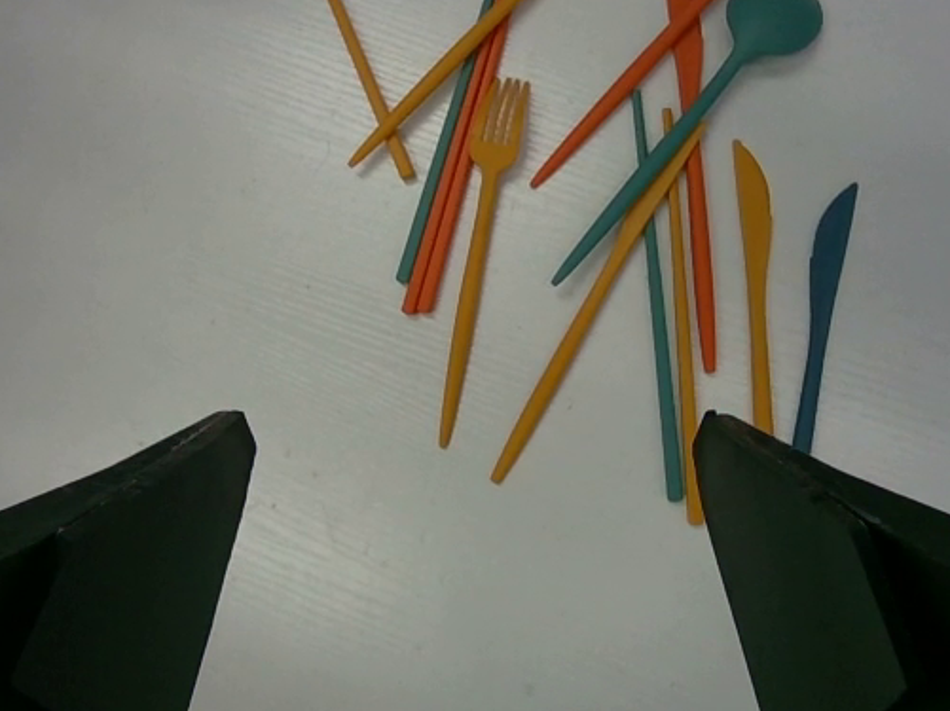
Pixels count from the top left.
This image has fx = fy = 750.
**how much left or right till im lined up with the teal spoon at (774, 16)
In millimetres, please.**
134mm to the right

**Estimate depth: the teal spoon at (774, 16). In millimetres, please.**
328mm

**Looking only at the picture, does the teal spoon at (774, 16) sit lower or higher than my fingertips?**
higher

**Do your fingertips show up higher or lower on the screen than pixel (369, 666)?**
higher

